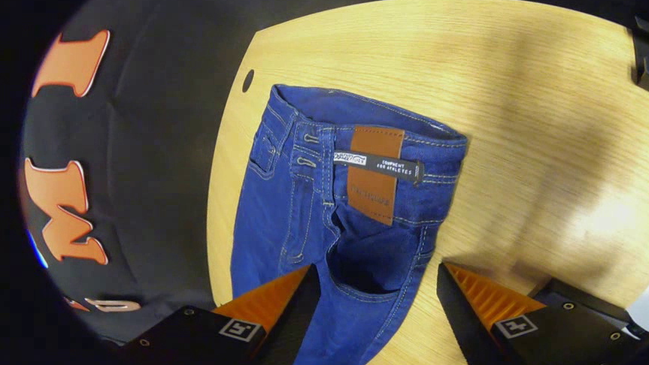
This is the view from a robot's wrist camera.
Camera-to-wooden table located at (551, 118) range? (in inches) ~3.1in
Tell me if the spot at pixel (392, 319) is nearer to the camera than 2in. Nope
20in — is the spot at pixel (256, 137) closer than that to the camera? Yep
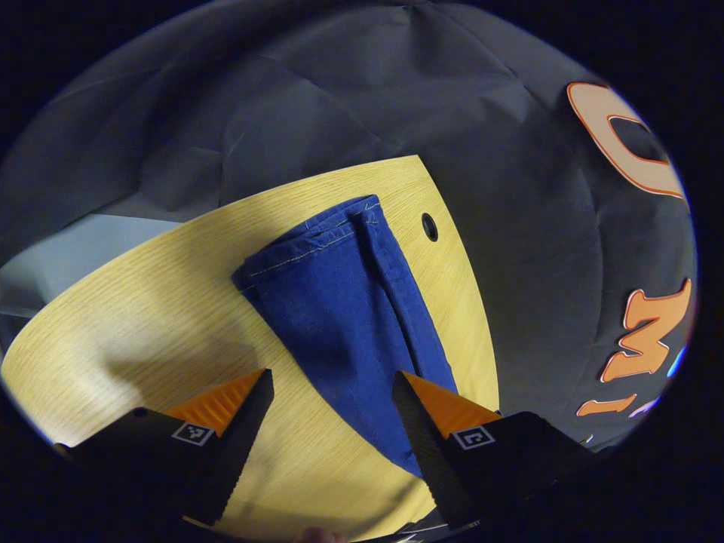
Camera-to-table located at (154, 324) range? (in inches) ~4.2in
Tell me if the black cloth wall located at (320, 98) is nearer to the camera than 10in. Nope
10in — is the cuffs located at (313, 237) closer than that to the camera? Yep
